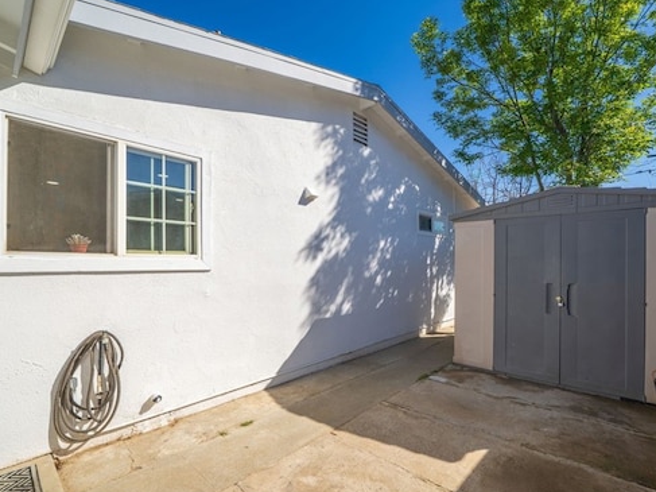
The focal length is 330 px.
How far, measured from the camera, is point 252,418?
3680 mm

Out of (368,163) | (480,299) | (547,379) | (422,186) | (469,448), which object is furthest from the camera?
(422,186)

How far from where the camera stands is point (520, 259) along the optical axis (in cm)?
451

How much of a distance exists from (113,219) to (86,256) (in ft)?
1.38

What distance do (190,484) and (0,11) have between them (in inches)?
139

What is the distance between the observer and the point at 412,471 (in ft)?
8.40

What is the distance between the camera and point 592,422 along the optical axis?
10.2 feet

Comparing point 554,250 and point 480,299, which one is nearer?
point 554,250

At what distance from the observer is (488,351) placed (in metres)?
4.80

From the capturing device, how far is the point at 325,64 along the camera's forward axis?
4.91m

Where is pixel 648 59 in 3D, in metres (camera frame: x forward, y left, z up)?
(5.48, -5.95, 3.43)

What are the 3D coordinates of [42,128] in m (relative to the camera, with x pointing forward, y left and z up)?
(3.15, 2.38, 0.98)

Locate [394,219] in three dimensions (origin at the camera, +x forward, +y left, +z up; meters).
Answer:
(6.75, -1.44, 0.55)

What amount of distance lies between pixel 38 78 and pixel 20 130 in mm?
453

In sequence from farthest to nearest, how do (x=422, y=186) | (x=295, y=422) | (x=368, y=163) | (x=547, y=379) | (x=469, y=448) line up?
(x=422, y=186)
(x=368, y=163)
(x=547, y=379)
(x=295, y=422)
(x=469, y=448)

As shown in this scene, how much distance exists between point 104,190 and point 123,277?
33.1 inches

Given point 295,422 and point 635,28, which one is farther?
point 635,28

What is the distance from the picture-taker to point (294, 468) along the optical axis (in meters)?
2.71

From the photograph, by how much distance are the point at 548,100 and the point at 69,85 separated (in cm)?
725

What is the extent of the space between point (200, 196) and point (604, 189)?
4972mm

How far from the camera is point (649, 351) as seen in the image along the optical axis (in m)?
3.42

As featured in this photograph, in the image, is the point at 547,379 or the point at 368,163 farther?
the point at 368,163

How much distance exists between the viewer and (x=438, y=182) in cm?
830
